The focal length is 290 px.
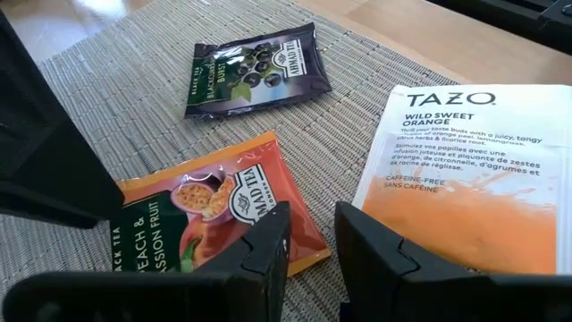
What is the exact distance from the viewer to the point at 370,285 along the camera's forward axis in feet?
0.235

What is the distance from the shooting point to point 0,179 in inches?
3.75

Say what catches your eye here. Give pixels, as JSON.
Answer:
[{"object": "orange peach sachet", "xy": [210, 215]}, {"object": "white Tazo sachet", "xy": [470, 174]}, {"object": "dark blackcurrant sachet", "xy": [257, 68]}]

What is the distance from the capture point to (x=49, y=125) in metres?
0.094

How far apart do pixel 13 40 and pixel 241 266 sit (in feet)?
0.312

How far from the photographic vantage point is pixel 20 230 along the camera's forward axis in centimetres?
15.3

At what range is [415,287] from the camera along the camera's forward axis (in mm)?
52

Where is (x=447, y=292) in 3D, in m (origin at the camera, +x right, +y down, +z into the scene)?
(0.024, 0.019, 0.043)

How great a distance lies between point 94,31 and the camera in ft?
0.842

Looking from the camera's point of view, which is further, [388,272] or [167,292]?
[388,272]

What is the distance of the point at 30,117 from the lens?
89 mm

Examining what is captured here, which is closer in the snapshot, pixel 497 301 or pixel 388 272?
pixel 497 301

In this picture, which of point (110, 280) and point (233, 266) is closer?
point (110, 280)

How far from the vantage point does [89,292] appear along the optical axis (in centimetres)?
3.4

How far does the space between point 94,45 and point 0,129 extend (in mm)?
205

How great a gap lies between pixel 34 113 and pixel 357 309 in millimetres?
115

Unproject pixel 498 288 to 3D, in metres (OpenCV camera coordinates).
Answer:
(0.025, 0.015, 0.034)

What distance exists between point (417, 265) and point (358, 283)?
24 mm
